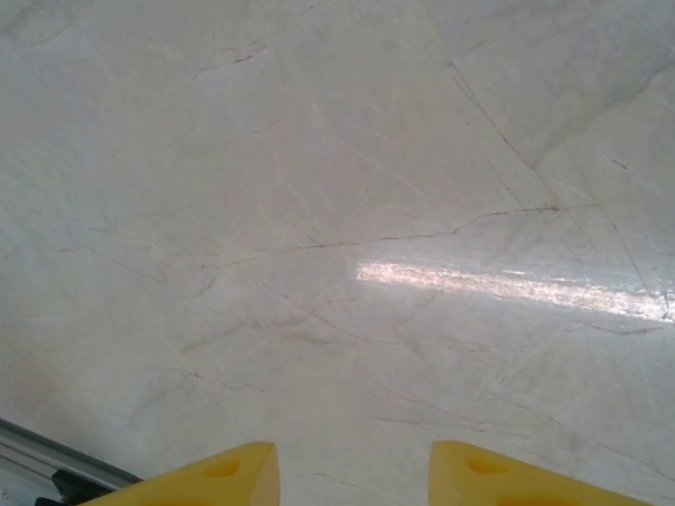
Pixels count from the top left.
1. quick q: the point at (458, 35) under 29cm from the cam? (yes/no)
Yes
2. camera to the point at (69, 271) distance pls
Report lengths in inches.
12.8
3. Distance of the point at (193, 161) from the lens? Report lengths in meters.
0.233
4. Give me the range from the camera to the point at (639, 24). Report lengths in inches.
5.4
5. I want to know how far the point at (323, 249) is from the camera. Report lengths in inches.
8.8
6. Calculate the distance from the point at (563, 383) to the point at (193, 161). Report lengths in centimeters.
18.4
